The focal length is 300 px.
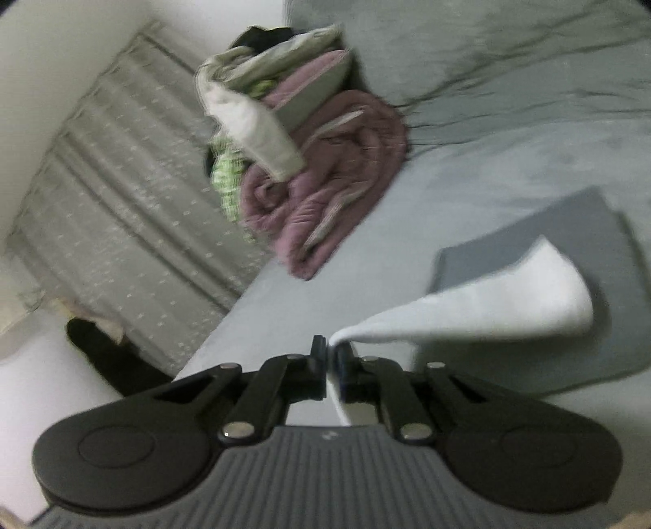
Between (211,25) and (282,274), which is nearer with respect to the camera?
(282,274)

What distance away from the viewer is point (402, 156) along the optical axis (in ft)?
2.419

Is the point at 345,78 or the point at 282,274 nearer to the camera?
the point at 345,78

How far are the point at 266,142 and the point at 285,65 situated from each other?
0.257m

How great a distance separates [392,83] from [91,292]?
8.872 feet

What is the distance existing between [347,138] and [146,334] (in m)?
2.358

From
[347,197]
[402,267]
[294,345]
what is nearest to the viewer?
[402,267]

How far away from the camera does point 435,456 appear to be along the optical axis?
0.047m

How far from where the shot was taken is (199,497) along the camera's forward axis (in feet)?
0.117

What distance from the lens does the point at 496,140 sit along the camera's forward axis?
0.392m

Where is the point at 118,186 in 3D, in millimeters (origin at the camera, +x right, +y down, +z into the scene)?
(-1658, -657, 1916)

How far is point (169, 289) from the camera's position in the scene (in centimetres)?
218.8

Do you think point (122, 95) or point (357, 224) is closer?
point (357, 224)

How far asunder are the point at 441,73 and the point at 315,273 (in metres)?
0.531

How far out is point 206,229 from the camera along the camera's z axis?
2.169 meters

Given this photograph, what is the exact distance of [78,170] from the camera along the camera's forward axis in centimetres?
178.2

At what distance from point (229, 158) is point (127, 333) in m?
2.210

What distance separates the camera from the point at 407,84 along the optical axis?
571 millimetres

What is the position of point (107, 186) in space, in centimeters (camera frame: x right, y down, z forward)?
(-176.8, -66.8, 188.6)

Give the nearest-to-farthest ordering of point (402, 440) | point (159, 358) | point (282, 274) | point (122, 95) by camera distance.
point (402, 440), point (282, 274), point (122, 95), point (159, 358)

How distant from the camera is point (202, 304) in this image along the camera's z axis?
7.445ft

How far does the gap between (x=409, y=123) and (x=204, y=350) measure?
119.7 centimetres

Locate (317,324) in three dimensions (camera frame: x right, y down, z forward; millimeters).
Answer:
(-19, 95, 529)
